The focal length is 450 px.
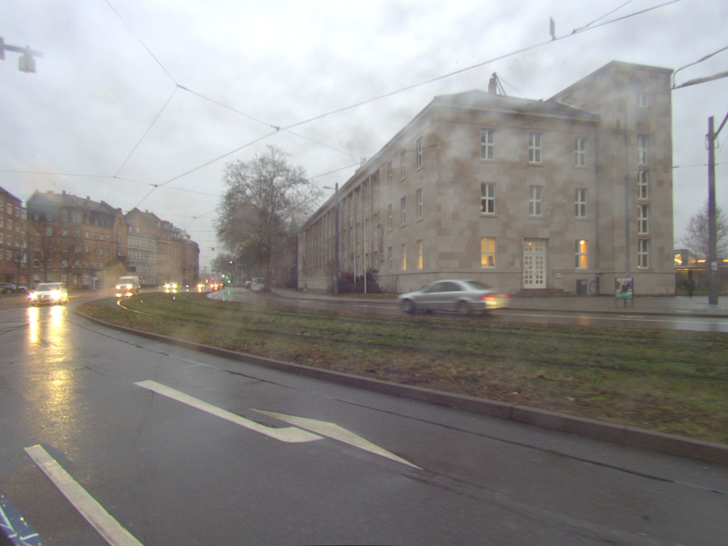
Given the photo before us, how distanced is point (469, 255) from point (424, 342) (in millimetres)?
20588

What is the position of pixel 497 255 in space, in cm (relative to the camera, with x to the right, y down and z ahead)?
(875, -112, 3012)

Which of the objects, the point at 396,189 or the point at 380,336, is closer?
the point at 380,336

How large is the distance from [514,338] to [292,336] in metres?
5.35

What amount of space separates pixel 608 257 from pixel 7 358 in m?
32.8

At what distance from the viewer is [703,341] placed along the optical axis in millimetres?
10014

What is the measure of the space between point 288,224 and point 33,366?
143 feet

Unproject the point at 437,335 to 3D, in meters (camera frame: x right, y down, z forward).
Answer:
(1.86, 1.54, 11.51)

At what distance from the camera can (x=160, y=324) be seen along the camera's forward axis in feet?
49.0

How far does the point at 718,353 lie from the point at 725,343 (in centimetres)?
152

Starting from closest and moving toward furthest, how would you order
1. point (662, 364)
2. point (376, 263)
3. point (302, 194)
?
1. point (662, 364)
2. point (376, 263)
3. point (302, 194)

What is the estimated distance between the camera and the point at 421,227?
104 feet

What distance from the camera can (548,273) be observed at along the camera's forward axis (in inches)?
1230

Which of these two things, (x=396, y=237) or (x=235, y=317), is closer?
(x=235, y=317)

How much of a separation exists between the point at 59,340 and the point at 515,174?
27.3 meters

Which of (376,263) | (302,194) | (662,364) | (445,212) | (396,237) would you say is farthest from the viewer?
(302,194)

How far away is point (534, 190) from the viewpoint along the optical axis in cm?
3112

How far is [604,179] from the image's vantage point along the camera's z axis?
3173 centimetres

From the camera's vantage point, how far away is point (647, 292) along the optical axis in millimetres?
31237

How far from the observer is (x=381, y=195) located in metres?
40.6

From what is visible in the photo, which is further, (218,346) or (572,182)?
(572,182)

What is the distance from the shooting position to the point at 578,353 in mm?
8207

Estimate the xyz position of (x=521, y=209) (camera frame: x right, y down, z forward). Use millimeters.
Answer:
(10522, -4112, 30600)
